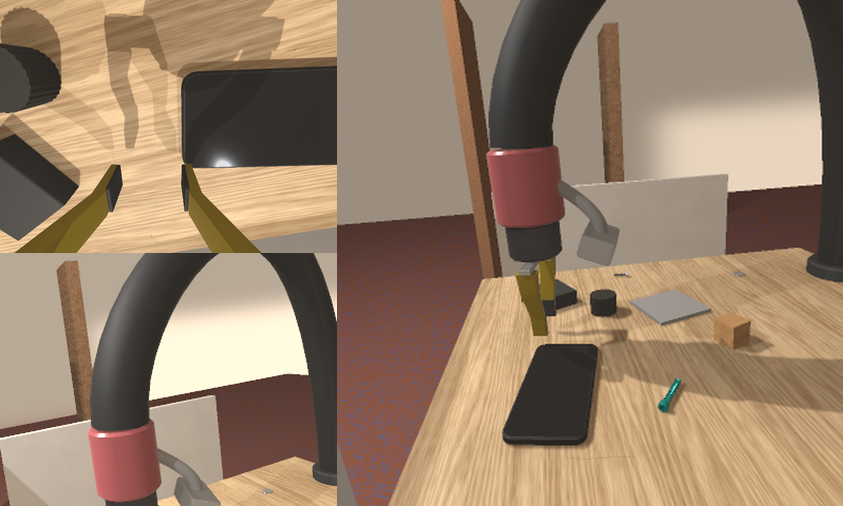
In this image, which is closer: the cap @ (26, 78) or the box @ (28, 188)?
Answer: The cap is nearer the lens.
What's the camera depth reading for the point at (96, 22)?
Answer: Depth: 9.5cm.
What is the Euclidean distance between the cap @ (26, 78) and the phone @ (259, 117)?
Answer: approx 13.5cm
